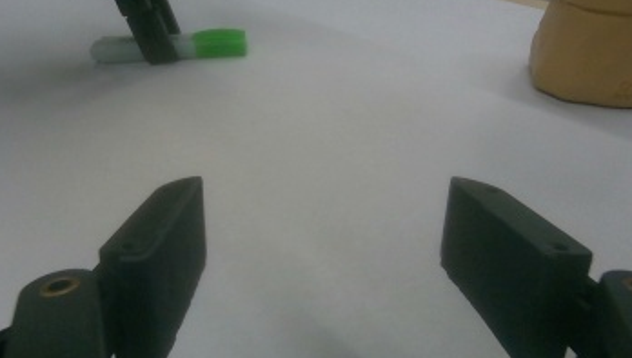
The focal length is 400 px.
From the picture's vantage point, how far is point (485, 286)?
87 mm

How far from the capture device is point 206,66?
0.980 feet

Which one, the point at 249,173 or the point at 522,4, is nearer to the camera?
the point at 249,173

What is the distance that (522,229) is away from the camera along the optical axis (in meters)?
0.08

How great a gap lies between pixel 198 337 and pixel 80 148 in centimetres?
14.6

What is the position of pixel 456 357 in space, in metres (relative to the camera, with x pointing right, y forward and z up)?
(0.051, 0.146, -0.064)

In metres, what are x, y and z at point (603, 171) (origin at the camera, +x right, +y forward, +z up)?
(0.154, 0.221, 0.004)

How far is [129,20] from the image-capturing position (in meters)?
0.27

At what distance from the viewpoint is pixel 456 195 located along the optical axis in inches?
3.83

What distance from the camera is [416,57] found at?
0.32 meters

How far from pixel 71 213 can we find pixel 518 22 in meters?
0.39

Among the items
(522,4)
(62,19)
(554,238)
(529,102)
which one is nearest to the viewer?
(554,238)

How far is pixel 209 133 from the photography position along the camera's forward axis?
9.37 inches

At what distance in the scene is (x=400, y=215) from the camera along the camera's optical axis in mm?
195

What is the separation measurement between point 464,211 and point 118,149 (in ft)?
0.66

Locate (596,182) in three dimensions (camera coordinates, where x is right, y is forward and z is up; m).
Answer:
(0.146, 0.214, -0.002)

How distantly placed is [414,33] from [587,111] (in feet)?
0.49

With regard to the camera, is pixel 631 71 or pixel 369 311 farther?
pixel 631 71

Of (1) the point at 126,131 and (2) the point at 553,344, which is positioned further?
(1) the point at 126,131

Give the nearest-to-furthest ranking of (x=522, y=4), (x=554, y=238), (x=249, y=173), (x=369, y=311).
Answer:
(x=554, y=238), (x=369, y=311), (x=249, y=173), (x=522, y=4)

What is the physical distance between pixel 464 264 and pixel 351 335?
71 millimetres

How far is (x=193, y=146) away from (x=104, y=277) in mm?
173

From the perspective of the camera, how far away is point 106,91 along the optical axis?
10.61 inches
